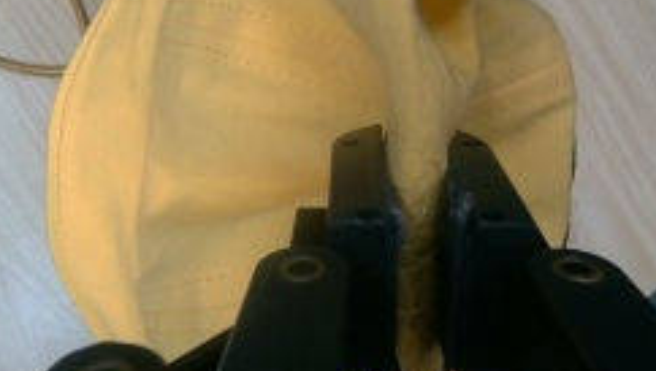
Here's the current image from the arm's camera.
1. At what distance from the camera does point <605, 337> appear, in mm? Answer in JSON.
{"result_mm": 60}
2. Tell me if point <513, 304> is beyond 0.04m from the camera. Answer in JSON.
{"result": true}
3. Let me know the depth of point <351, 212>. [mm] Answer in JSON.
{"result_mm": 80}
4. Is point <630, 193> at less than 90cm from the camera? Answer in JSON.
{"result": true}
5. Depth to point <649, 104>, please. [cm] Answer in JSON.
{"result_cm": 40}
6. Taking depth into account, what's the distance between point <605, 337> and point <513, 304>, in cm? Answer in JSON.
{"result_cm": 2}
